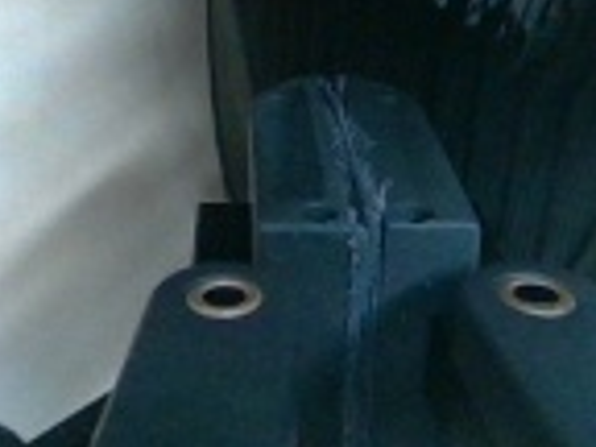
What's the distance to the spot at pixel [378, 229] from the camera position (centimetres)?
~8.1 centimetres
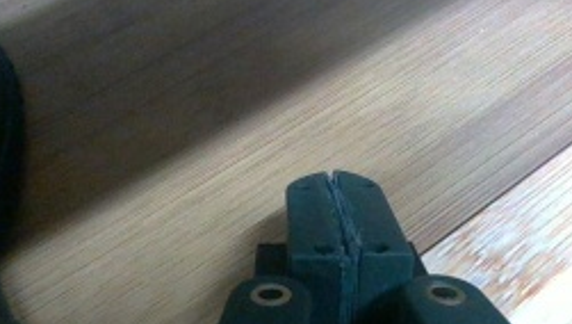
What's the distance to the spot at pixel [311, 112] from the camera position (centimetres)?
~13.8 centimetres
